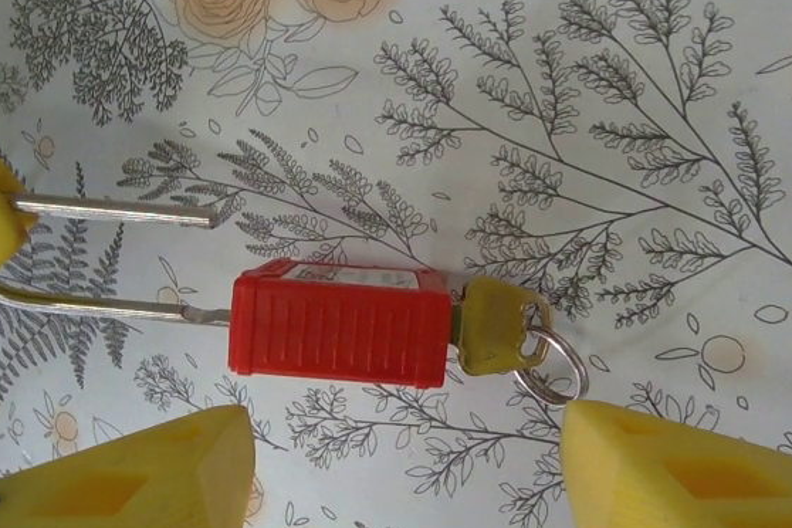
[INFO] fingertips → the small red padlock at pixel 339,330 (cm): 2.8
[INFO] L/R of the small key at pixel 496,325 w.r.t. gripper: right
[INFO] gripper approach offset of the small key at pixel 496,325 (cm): 3.9
